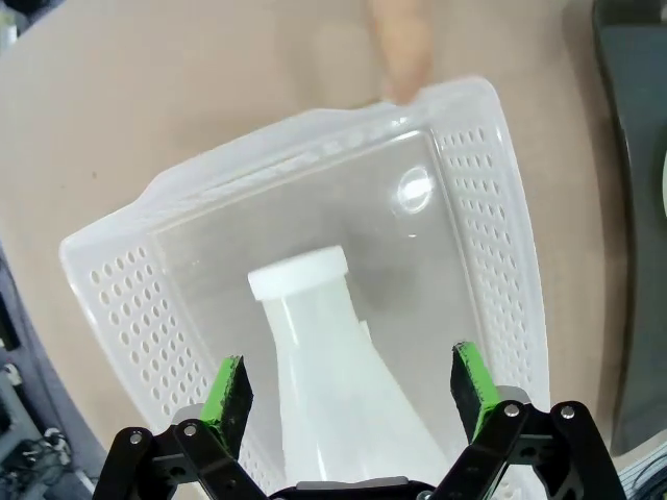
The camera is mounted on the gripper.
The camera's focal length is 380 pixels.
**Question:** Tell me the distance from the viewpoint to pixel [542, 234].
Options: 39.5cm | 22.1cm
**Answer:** 22.1cm

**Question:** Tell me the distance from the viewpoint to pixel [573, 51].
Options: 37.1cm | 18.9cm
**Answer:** 18.9cm

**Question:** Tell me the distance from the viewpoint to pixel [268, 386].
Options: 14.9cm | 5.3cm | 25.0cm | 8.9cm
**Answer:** 25.0cm

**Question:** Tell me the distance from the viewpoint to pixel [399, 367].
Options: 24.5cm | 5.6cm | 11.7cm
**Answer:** 24.5cm

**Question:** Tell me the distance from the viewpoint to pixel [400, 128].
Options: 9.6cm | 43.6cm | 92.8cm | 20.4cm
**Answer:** 20.4cm

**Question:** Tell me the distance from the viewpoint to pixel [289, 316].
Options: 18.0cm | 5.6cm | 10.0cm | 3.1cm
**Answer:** 18.0cm

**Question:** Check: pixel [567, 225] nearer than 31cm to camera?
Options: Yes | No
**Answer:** Yes

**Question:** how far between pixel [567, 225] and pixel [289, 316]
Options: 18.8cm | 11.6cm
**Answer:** 18.8cm

